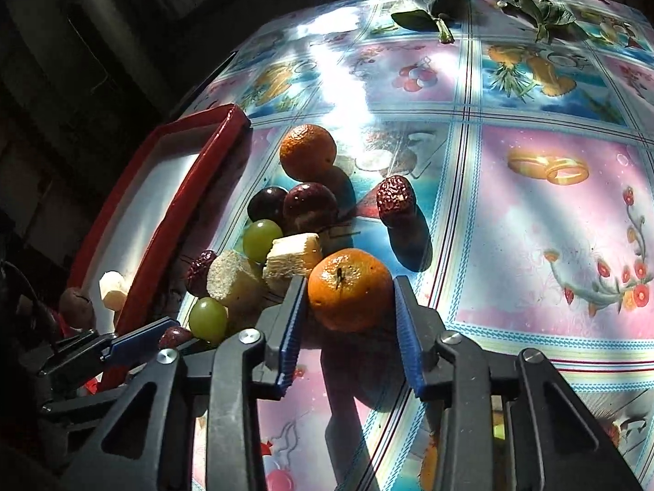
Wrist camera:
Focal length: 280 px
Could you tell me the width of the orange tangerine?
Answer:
roughly 1.3 inches
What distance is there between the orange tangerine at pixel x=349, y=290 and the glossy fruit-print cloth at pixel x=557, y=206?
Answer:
Straight line: 4.4 inches.
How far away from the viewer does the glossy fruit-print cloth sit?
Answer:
About 4.5 inches.
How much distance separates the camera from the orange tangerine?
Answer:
That's 3.9 inches.
